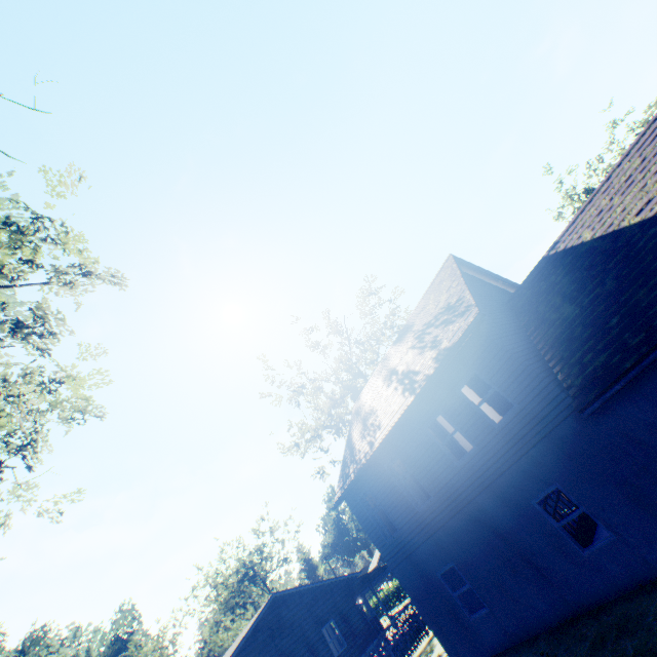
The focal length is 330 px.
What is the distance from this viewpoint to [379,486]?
1365cm

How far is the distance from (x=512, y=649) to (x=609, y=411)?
8130mm

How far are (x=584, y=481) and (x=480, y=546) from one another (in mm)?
4147

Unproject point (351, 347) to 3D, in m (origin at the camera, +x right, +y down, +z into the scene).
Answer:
(2.24, 1.84, 31.86)

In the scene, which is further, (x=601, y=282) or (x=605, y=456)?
(x=601, y=282)

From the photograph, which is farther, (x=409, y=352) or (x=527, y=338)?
(x=409, y=352)

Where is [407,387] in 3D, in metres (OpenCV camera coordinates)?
(3.11, 2.33, 12.99)

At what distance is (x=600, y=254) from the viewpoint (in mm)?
10164

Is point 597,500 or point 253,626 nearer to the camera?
point 597,500

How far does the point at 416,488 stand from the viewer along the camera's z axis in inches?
504

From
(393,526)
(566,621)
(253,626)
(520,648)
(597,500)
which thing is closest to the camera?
(597,500)

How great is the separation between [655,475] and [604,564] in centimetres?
279

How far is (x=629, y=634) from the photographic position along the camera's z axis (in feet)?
22.7

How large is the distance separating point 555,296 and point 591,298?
164 centimetres

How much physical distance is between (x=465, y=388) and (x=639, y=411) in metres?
9.75

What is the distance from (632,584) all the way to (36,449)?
64.0 ft

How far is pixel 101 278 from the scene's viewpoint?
37.8 ft

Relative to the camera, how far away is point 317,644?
792 inches

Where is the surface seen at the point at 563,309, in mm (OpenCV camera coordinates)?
(7581, -614, 10617)

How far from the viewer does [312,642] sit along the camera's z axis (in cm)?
2011

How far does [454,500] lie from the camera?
11258 mm

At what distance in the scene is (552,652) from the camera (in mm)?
8422

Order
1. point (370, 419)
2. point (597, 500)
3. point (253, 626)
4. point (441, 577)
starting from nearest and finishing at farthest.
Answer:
point (597, 500) → point (441, 577) → point (370, 419) → point (253, 626)
